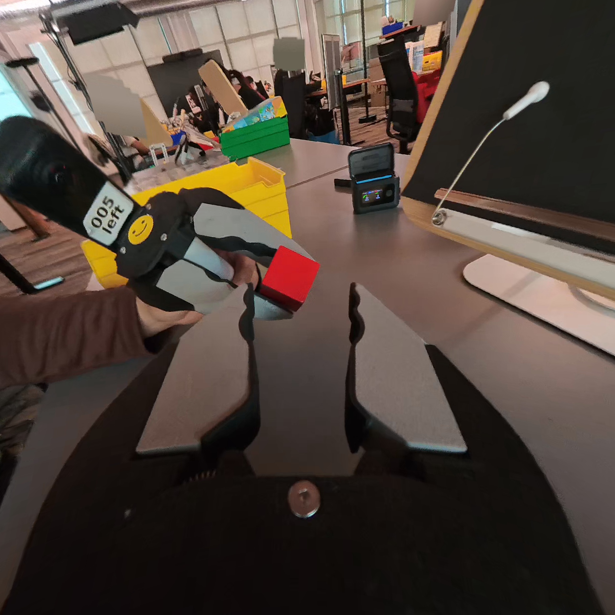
Is point (422, 548) more in the foreground than point (390, 394)? (Y/N)
Answer:
Y.
What's the range from the camera to point (90, 138)? Roughly is fine. Write numbers in words.
Answer:
Three hundred forty-one centimetres.
is the camera less than 34 centimetres away from point (487, 294)
(Y/N)
Answer:
Y.
